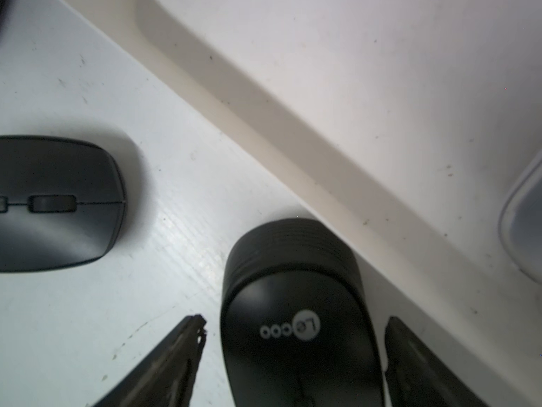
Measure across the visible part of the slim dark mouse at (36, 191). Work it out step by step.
Physical size ≈ 5.3 cm
Opposite edges: (36, 136), (36, 270)
Apparent size = 270 - 136 = 134 px
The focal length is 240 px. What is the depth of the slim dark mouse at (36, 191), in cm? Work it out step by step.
Depth = focal length × physical size / apparent size = 240 × 5.3 / 134 = 9.5 cm
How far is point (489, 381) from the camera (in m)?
0.098
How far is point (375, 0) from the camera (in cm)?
10.4
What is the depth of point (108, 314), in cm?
12.1
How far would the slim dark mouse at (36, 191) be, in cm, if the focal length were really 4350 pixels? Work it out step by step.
Depth = focal length × physical size / apparent size = 4350 × 5.3 / 134 = 172.1 cm
